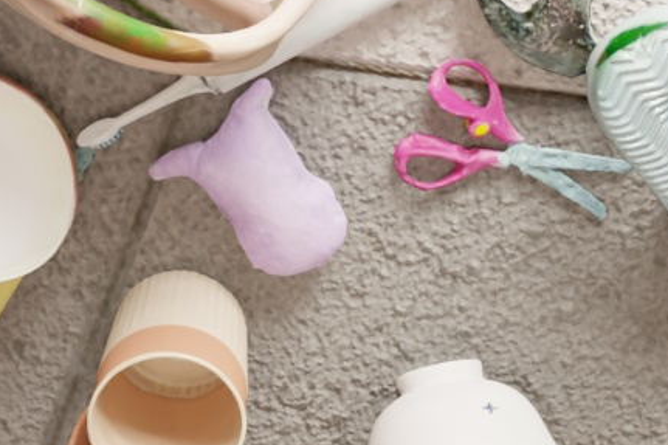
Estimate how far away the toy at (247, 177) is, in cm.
77.6
